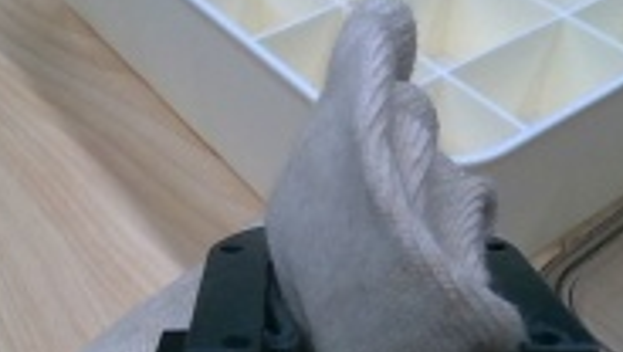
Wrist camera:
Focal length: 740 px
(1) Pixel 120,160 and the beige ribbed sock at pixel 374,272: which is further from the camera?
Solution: pixel 120,160
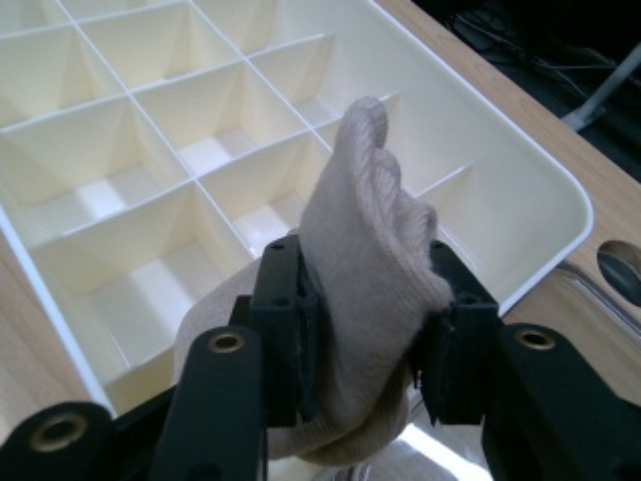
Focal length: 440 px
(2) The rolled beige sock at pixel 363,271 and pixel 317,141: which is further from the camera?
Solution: pixel 317,141
